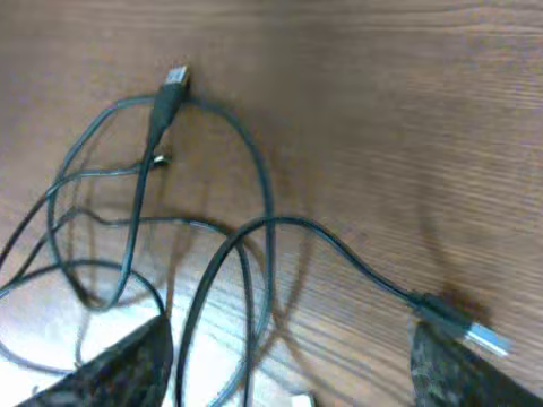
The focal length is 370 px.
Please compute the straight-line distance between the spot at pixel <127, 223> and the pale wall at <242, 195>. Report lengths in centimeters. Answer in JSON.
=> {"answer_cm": null}
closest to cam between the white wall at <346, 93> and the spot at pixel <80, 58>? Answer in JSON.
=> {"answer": null}
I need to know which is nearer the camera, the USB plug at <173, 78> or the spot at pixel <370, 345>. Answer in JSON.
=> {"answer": "spot at pixel <370, 345>"}
